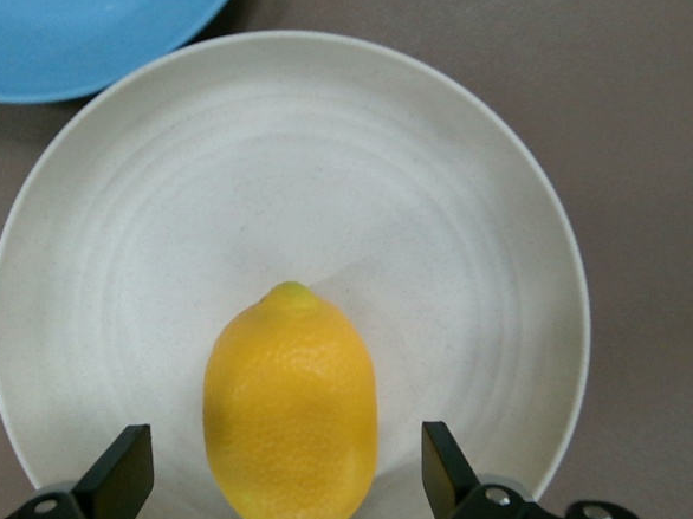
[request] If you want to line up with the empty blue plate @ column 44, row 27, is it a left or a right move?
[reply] From what I can see, left.
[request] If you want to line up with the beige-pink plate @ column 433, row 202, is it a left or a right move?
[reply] From what I can see, right.
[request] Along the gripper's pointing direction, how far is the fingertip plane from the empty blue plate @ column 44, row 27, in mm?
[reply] Roughly 34 mm ahead of the tips.
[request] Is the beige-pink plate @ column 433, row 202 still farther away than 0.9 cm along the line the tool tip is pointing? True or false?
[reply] true
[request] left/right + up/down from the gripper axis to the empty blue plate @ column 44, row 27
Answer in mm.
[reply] Shift 97 mm left and 150 mm up.
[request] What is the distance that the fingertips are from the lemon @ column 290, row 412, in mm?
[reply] approx 24 mm
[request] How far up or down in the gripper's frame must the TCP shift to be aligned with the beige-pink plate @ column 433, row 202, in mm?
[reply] It's 81 mm up in the gripper's frame.
